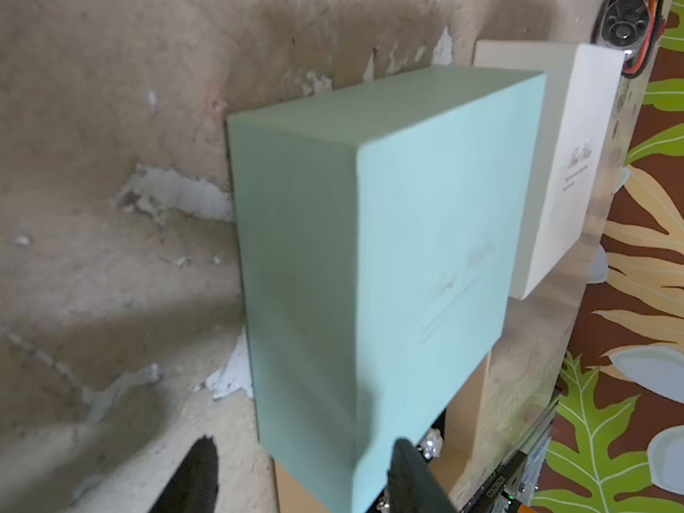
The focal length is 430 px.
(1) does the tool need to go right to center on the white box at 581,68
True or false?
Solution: true
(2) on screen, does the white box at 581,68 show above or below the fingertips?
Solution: above
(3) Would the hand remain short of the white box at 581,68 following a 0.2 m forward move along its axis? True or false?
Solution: false
